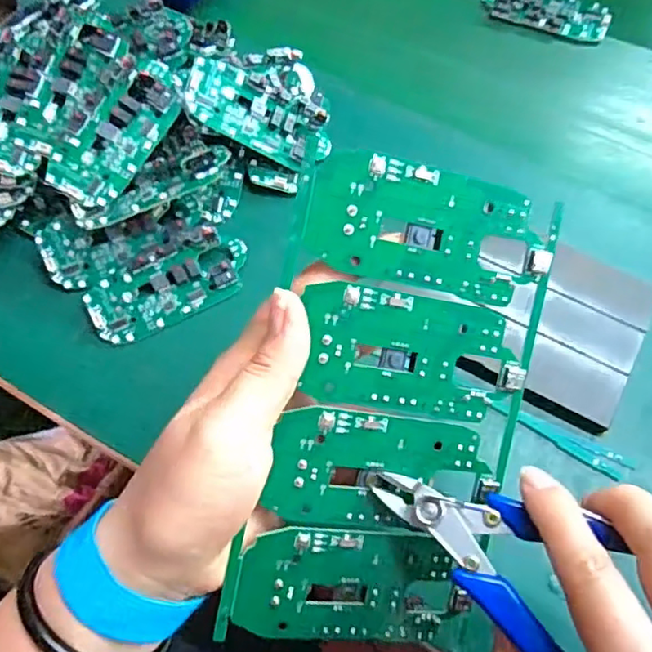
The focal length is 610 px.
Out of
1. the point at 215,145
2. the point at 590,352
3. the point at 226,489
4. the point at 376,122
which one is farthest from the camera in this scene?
the point at 376,122

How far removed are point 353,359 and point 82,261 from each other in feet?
0.724

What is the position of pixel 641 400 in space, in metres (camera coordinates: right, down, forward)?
(0.175, 0.042, 0.336)

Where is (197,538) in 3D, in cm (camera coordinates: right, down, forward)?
(-4.1, 6.8, 19.7)

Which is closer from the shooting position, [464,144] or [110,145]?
[110,145]

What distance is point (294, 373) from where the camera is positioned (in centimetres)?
20.9

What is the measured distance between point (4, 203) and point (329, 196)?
0.249m

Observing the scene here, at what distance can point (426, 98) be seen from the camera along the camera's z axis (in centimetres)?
44.7

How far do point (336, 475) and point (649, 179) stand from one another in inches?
12.35

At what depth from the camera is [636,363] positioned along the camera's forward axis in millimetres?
341

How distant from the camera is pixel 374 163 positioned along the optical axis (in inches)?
8.73

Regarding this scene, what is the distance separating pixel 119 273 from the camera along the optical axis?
1.217ft

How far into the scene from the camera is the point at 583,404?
1.084 ft

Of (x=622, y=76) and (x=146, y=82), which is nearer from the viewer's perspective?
(x=146, y=82)

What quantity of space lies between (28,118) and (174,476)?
0.270 meters

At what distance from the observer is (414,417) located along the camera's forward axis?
0.241 meters

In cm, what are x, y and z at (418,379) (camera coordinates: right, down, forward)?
(3.7, 2.1, 23.9)

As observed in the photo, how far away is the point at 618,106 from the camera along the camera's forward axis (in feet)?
1.438

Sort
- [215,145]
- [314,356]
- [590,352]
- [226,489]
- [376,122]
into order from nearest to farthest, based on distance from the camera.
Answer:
[226,489] < [314,356] < [590,352] < [215,145] < [376,122]

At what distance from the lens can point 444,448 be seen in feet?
0.811

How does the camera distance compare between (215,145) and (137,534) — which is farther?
(215,145)

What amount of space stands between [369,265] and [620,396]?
19.1 cm

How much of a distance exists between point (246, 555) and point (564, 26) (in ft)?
1.467
